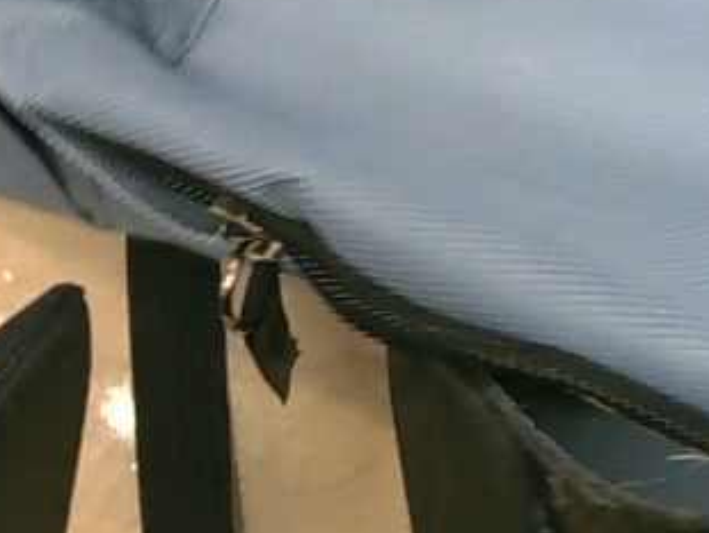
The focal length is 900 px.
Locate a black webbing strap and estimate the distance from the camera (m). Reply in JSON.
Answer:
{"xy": [181, 531], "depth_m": 0.235}

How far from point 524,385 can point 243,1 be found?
0.07 meters

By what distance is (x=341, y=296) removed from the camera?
0.12 m

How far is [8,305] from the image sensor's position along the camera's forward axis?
0.25 m

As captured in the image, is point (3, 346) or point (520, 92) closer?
point (3, 346)

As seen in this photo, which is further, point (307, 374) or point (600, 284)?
point (307, 374)

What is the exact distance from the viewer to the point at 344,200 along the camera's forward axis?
11.9 centimetres

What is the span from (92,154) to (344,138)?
0.120 ft

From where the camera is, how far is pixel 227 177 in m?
0.12

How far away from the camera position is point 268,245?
0.13 m

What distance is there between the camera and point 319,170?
12.0 cm

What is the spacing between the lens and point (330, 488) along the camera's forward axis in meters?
0.24

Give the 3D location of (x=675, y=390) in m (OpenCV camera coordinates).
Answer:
(0.038, 0.015, 0.114)

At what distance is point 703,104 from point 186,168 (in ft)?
0.23

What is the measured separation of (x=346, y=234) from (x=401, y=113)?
0.02m

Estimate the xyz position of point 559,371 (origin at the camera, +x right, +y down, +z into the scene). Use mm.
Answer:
(25, 13, 117)

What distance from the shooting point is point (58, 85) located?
11.8cm

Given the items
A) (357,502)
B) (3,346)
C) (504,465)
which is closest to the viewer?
(504,465)
